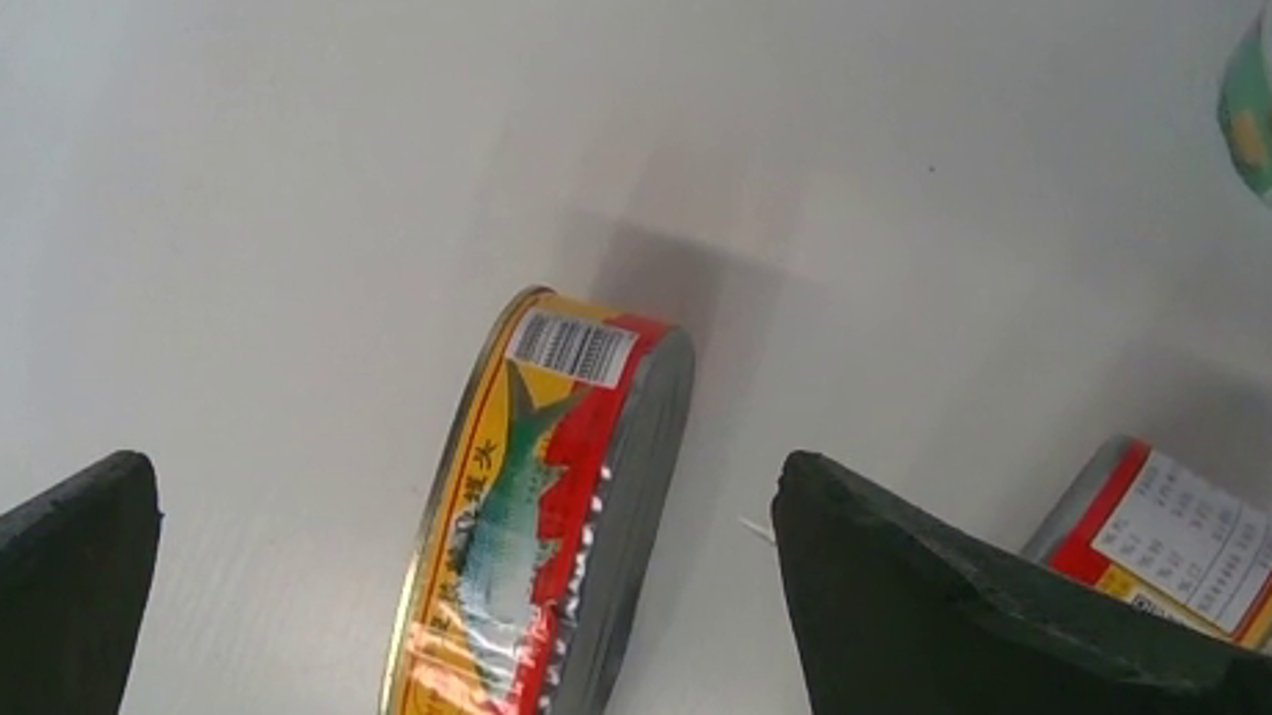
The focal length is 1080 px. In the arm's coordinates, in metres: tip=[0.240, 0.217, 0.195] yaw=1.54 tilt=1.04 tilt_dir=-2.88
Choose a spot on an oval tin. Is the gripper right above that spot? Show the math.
Oval tin: pixel (536, 517)
Going straight down, the gripper lands at: (742, 450)
Gap right in the picture ~ -0.038 m
Gap up in the picture ~ -0.016 m
Picture right, in the arm's axes = (cos(yaw), sin(yaw)) = (cos(1.54), sin(1.54)) = (0.031, 1.000)
Picture up, in the arm's axes = (-sin(yaw), cos(yaw)) = (-1.000, 0.031)
Move = gap right * picture right + gap up * picture up = -0.038 * (0.031, 1.000) + (-0.016) * (-1.000, 0.031) = (0.015, -0.038) m
Target = tip + move = (0.240, 0.217) + (0.015, -0.038) = (0.255, 0.179) m
Distance to move = sqrt(0.015**2 + (-0.038)**2) = 0.041 m
Lined up (within 0.02 m)? 0.041 >= 0.02, so no
